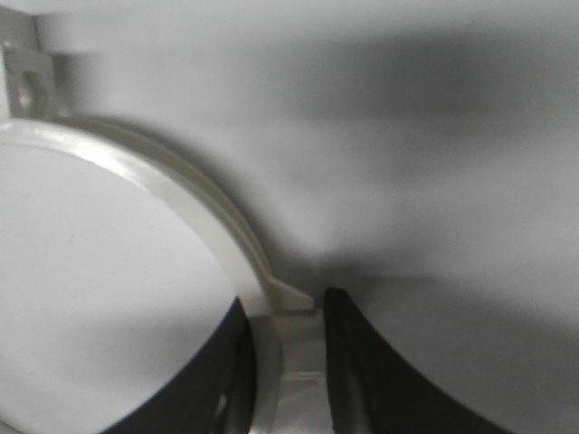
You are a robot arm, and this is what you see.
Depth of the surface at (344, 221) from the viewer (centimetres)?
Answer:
Approximately 11.8 centimetres.
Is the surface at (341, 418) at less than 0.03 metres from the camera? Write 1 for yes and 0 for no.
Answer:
0
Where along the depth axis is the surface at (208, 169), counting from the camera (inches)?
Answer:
Approximately 4.6 inches.
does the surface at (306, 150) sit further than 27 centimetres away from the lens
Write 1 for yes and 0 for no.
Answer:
0
